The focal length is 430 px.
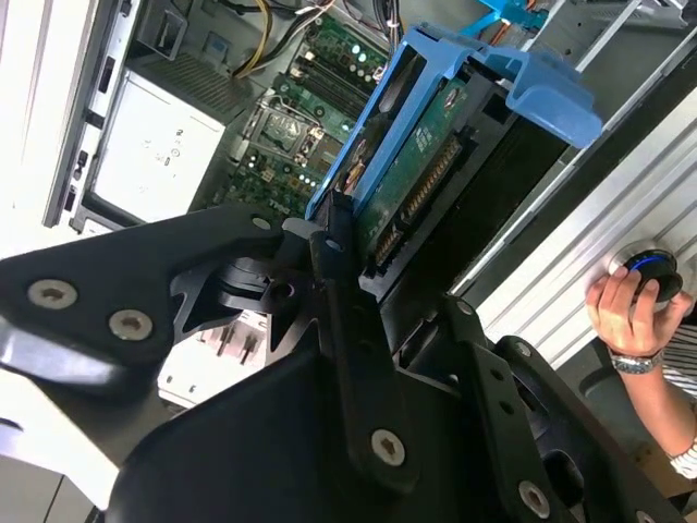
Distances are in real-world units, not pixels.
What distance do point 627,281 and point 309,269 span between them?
0.533m

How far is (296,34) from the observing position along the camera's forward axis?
1.372 ft

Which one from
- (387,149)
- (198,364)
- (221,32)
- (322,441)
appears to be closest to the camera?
(322,441)

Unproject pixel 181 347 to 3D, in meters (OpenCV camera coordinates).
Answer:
(-0.256, 0.136, 0.670)

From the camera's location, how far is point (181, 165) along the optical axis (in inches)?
13.58

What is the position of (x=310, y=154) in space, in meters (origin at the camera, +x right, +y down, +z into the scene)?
(-0.039, -0.116, 0.479)

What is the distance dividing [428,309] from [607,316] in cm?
50.9

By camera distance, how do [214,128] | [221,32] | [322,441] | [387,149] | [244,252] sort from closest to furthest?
[322,441], [244,252], [387,149], [214,128], [221,32]

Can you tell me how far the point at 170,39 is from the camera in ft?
0.989

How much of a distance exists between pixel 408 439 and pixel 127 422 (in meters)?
0.042

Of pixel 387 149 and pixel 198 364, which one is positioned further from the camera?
pixel 198 364

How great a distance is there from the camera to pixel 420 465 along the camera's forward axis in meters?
0.064

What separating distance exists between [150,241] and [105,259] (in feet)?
0.037

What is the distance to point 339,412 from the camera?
6.7cm

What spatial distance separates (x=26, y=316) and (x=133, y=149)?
0.320 meters

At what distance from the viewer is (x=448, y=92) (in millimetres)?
128

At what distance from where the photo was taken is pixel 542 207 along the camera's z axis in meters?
0.335

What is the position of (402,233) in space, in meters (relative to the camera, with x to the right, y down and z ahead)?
(0.016, -0.007, 0.124)

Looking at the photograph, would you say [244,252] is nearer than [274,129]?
Yes

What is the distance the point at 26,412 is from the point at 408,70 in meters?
0.165

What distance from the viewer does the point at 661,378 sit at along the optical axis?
613 mm

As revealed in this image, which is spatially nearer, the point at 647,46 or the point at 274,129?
the point at 647,46

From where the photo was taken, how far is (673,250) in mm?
536
